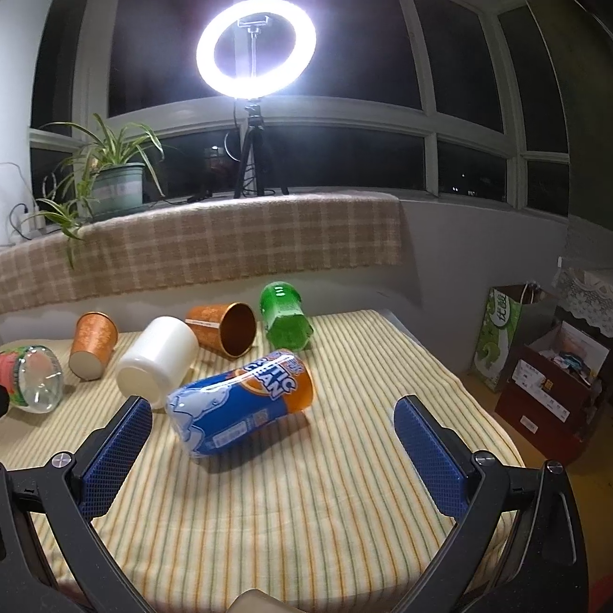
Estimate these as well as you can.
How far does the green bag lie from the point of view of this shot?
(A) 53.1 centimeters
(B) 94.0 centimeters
A
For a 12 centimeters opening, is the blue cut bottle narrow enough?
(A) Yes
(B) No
A
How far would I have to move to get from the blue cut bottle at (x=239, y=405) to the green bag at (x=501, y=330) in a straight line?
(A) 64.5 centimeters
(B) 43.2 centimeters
A
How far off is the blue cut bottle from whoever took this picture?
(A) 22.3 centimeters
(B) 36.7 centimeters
A
